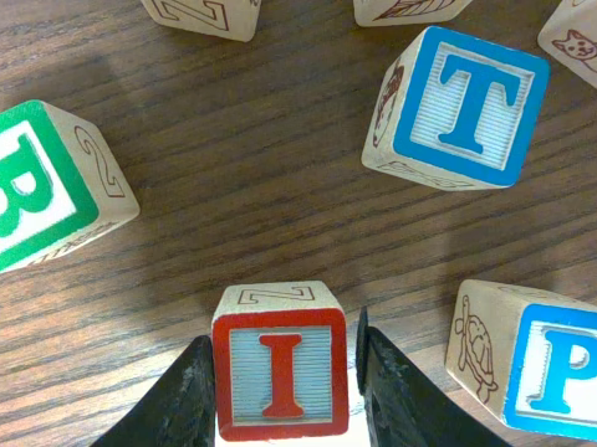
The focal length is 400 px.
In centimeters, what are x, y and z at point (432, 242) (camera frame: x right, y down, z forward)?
(4.0, 0.6, 12.2)

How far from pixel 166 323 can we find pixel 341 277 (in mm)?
54

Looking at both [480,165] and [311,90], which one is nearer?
[480,165]

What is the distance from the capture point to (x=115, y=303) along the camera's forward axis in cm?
11.6

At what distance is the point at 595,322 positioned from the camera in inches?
3.73

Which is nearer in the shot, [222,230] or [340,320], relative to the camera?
[340,320]

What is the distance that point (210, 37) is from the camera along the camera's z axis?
11.4 cm

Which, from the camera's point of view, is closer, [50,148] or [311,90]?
[50,148]

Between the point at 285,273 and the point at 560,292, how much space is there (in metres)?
0.084

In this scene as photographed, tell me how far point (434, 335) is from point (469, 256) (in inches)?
1.03

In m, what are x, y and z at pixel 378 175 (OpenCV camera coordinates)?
(0.023, -0.014, 0.120)

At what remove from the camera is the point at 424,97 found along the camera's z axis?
0.090 m

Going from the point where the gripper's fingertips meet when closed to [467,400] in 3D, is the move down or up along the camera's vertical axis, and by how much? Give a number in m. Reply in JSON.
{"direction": "down", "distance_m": 0.020}

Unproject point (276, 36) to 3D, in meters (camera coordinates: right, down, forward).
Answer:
(-0.006, -0.054, 0.116)

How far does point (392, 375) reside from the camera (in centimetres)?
7.2

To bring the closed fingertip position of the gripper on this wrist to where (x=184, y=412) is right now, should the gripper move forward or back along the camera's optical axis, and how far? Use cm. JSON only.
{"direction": "back", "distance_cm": 2.9}

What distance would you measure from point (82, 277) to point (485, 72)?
118 millimetres

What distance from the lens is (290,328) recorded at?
0.284 feet

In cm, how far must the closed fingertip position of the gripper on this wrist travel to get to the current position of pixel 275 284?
2.7

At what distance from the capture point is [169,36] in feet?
0.372

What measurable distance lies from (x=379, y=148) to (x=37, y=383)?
118 millimetres

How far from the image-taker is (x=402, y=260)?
122mm

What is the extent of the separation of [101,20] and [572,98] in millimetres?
140

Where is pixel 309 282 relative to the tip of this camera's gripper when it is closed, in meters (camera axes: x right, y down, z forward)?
(0.008, -0.018, 0.021)

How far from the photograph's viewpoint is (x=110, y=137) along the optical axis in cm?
11.3
